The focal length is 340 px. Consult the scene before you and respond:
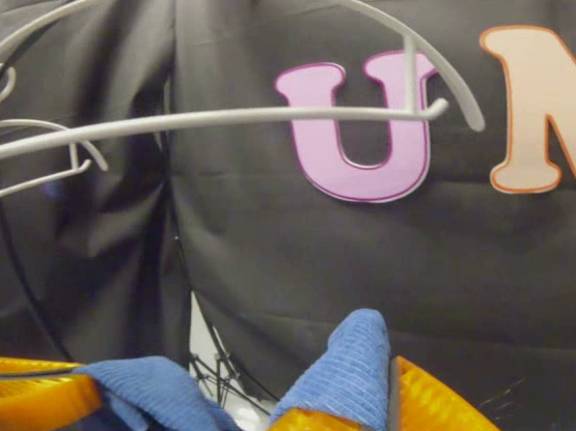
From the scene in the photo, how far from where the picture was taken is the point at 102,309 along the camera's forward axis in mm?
698

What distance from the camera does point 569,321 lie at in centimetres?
41.7

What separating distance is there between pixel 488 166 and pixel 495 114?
0.10 meters

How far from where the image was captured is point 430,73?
45.5 centimetres

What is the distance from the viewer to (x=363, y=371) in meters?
0.11

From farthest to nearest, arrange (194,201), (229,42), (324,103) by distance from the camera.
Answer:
(194,201)
(229,42)
(324,103)

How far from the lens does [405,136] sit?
0.52 m

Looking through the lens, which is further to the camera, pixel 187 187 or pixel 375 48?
pixel 187 187

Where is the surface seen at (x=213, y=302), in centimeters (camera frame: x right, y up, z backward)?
(-21.4, -26.0, -86.6)

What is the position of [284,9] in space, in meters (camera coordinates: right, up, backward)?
(-0.043, 0.486, -0.575)

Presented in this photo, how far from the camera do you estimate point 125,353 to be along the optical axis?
0.72 m

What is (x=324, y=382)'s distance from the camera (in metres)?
0.10

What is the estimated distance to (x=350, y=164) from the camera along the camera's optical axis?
1.907 ft

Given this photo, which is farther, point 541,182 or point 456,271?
point 456,271

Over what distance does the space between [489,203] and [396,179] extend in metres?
0.17

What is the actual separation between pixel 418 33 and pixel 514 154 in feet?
0.94

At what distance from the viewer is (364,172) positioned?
572 mm

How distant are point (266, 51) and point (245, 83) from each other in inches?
3.50

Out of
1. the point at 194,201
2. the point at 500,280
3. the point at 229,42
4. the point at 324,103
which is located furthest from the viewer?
the point at 194,201

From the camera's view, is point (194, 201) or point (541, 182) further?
point (194, 201)

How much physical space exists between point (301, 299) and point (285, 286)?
48 millimetres

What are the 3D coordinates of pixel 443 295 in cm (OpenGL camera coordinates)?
(28.1, -17.0, -54.4)

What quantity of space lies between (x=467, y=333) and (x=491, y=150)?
397 millimetres
